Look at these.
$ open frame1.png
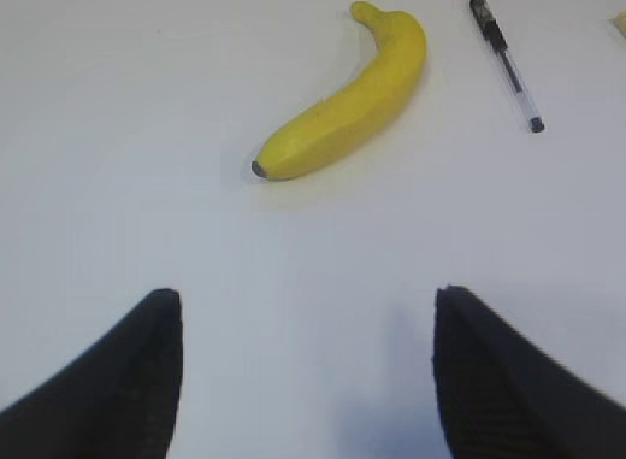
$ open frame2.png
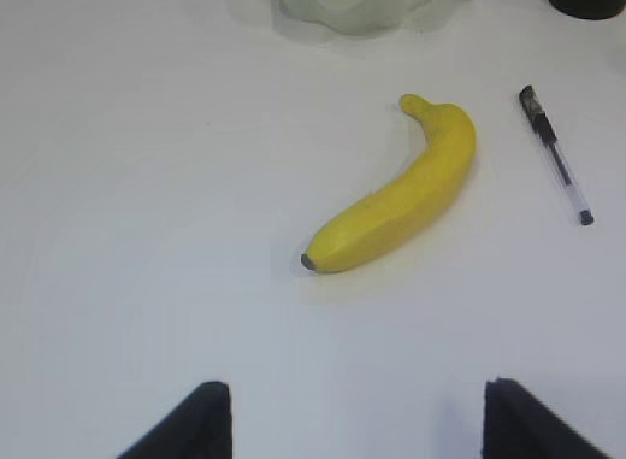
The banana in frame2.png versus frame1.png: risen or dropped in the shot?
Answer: dropped
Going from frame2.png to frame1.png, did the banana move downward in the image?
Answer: no
